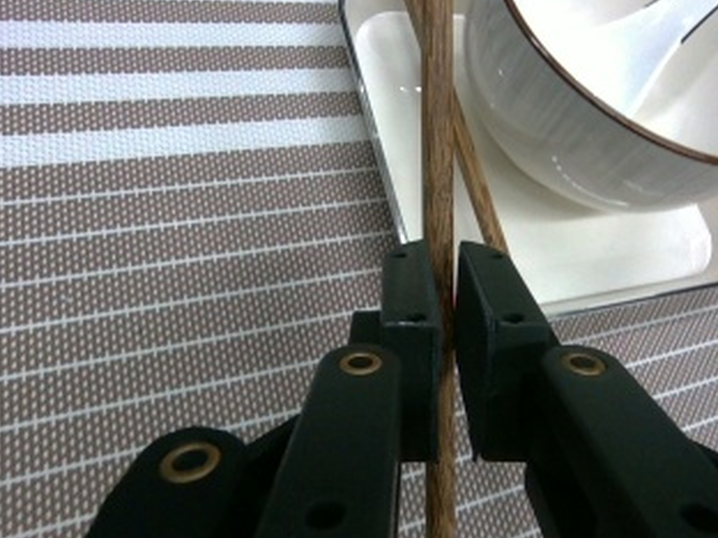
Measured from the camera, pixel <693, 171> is 12 centimeters away.
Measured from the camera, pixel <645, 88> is 17 centimeters away.
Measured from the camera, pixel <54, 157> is 16 centimeters away.
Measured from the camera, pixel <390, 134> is 19 centimeters away.
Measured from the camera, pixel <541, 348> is 8 centimeters away.
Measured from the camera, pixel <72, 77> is 17 centimeters away.
